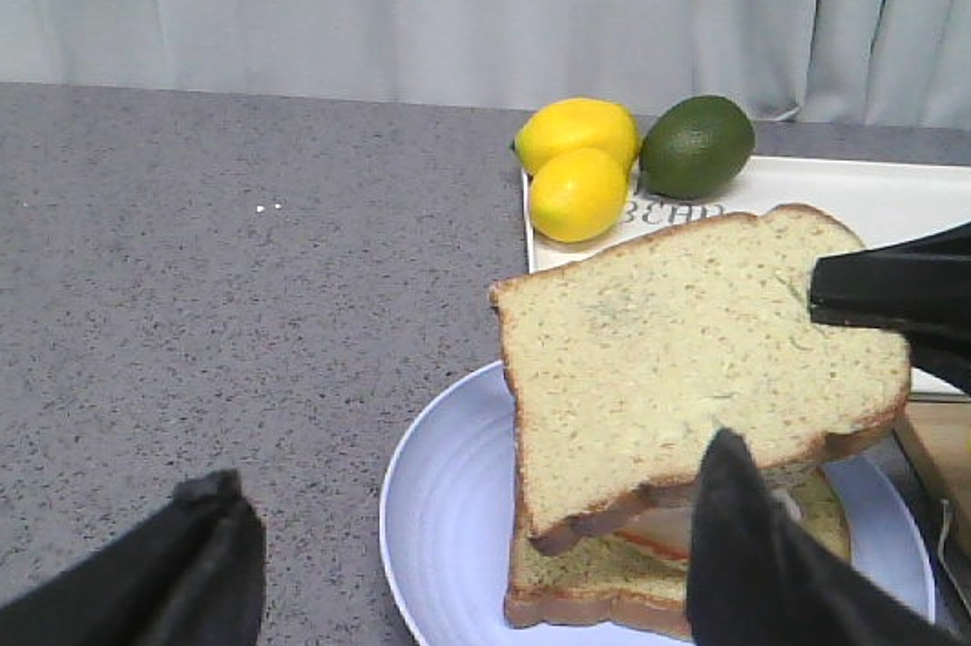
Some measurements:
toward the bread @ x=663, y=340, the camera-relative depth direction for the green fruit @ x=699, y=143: closer
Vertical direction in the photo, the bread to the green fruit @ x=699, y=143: up.
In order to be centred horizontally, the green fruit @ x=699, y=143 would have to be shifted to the left.
